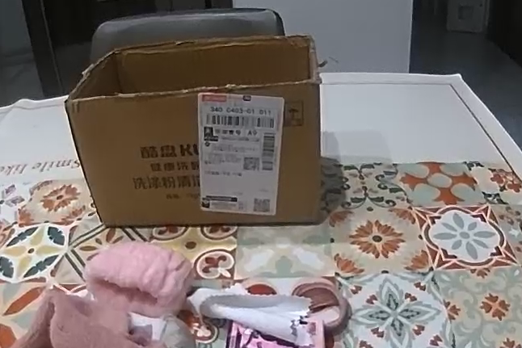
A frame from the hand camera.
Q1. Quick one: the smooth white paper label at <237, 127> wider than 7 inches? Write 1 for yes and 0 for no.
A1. 0

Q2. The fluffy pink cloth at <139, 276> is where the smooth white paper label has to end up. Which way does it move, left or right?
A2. left

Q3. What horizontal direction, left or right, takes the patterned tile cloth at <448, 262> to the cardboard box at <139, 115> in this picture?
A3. left

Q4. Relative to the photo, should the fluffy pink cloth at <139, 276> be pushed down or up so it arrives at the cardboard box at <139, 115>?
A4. up

